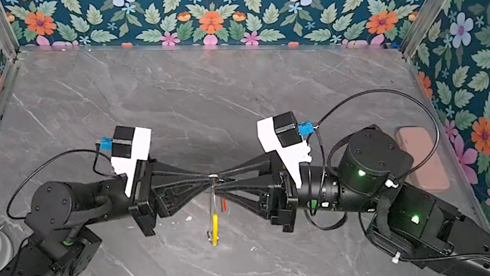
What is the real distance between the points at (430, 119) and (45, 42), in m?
1.120
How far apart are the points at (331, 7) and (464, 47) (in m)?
0.340
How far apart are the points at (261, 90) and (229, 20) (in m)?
0.225
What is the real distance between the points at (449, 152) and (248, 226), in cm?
58.4
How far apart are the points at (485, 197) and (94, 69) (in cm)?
103.4
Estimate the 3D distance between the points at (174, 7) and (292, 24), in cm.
34.7
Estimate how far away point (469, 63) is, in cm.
102.0
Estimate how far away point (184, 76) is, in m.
1.167
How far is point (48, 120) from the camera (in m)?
1.076
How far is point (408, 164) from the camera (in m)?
0.459
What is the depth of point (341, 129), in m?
1.074
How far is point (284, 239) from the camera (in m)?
0.881
